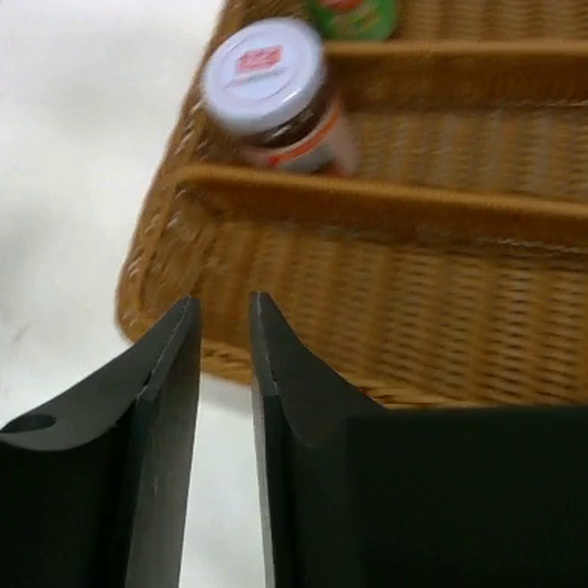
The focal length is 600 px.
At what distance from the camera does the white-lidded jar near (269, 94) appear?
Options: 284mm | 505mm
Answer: 284mm
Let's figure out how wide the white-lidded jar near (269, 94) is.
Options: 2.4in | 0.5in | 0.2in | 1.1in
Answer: 2.4in
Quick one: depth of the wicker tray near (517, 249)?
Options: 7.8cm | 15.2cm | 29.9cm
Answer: 29.9cm
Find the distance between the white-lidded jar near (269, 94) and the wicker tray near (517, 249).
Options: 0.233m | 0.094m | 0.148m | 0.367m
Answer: 0.148m
